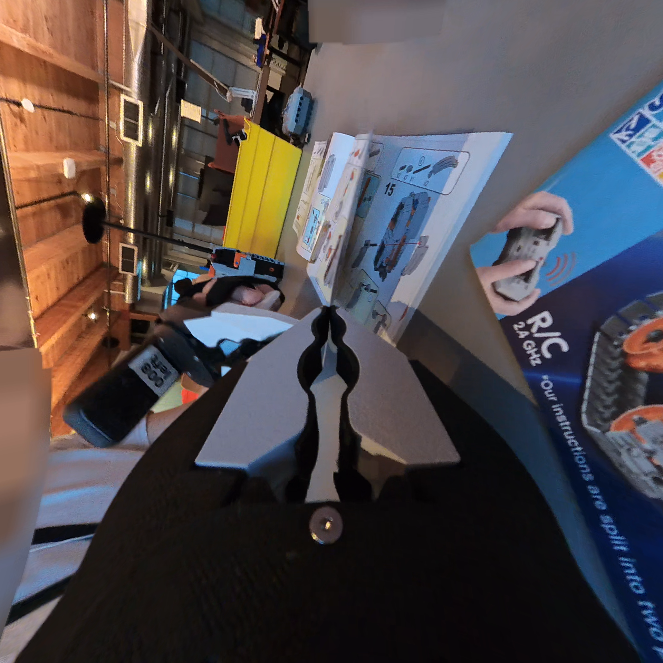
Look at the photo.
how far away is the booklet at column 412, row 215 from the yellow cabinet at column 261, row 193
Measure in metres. 0.429 metres.
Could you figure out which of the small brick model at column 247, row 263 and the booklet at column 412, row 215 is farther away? The small brick model.
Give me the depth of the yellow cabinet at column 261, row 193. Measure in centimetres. 50.4 centimetres.
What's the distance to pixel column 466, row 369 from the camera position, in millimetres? 108 millimetres.
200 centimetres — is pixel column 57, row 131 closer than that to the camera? No.
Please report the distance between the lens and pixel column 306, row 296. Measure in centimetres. 32.4 centimetres.
